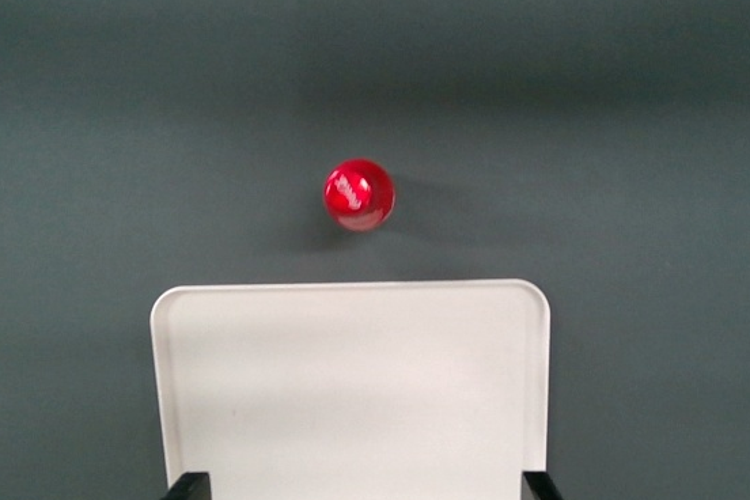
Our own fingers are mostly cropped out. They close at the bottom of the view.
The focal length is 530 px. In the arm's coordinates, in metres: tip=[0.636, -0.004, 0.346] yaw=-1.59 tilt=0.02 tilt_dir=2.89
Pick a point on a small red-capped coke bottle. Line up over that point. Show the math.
Small red-capped coke bottle: pixel (358, 196)
Spot straight below the gripper: (387, 300)
Gap right in the image ≈ -0.012 m
Gap up in the image ≈ 0.092 m
Image right, in the arm's axes = (cos(yaw), sin(yaw)) = (cos(-1.59), sin(-1.59)) = (-0.019, -1.000)
Image up, in the arm's axes = (-sin(yaw), cos(yaw)) = (1.000, -0.019)
Move = gap right · image right + gap up · image up = -0.012 · (-0.019, -1.000) + 0.092 · (1.000, -0.019) = (0.092, 0.010) m
Target = tip + move = (0.636, -0.004) + (0.092, 0.010) = (0.728, 0.006) m
Distance to move = √(0.092² + 0.010²) = 0.093 m
Lined up before moving (within 0.02 m)? 0.093 ≥ 0.02, so no
